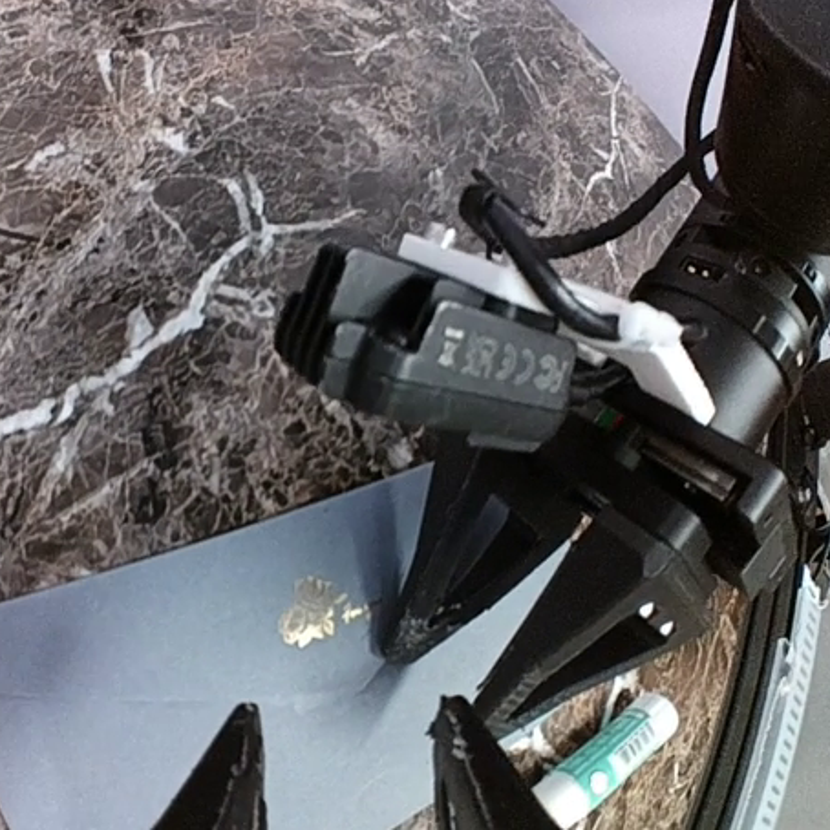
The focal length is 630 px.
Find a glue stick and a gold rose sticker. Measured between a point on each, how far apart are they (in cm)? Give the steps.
Glue stick: pixel (585, 779), depth ≈ 18.5 cm
Gold rose sticker: pixel (309, 620), depth ≈ 17.6 cm
Gap across the image ≈ 12.2 cm
Depth gap = 18.5 - 17.6 = 0.9 cm
Total distance = sqrt(gap across the image^2 + depth gap^2) = sqrt(12.2^2 + 0.9^2) = 12.2 cm
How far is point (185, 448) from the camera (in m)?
0.177
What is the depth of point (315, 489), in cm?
19.3
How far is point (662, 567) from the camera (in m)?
0.117
